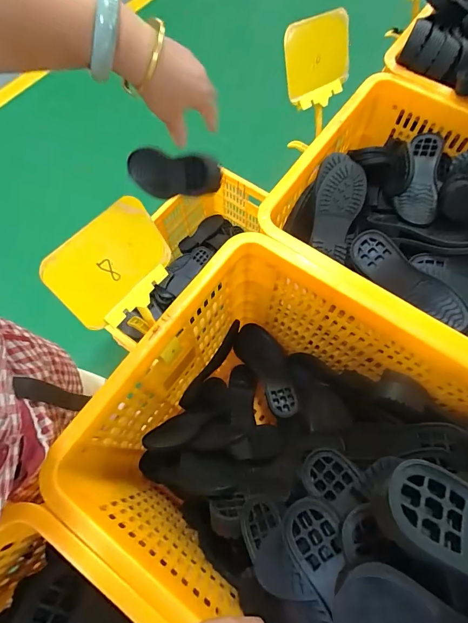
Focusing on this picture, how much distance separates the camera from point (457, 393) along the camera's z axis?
499mm

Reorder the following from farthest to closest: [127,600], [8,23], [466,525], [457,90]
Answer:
[457,90], [127,600], [8,23], [466,525]

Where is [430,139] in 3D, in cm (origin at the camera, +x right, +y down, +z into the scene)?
(36.5, -32.0, 65.6)

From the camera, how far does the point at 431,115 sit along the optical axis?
0.666 meters

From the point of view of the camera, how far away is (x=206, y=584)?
1.411ft

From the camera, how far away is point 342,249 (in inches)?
22.48

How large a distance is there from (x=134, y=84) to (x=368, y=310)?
373 millimetres

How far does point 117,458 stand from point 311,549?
0.352 meters

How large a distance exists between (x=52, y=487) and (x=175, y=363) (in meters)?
0.222

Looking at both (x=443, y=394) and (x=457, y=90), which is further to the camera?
(x=457, y=90)

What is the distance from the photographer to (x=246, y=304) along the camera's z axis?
2.307 ft

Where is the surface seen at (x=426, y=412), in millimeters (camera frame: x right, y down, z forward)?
(268, 140, 493)

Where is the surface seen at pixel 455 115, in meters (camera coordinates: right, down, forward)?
(0.402, -0.356, 0.645)

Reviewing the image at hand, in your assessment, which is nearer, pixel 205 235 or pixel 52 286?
pixel 52 286

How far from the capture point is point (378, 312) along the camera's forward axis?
0.467 metres

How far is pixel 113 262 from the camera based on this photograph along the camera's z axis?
403mm

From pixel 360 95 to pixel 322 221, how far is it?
0.828ft

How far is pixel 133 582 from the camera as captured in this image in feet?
1.169

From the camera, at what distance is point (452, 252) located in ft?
1.834

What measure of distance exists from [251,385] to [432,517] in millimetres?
530

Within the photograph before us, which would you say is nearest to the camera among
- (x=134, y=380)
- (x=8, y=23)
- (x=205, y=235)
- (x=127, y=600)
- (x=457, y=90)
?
(x=8, y=23)

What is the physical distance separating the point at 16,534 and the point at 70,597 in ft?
0.405

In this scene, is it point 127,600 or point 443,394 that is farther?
point 443,394
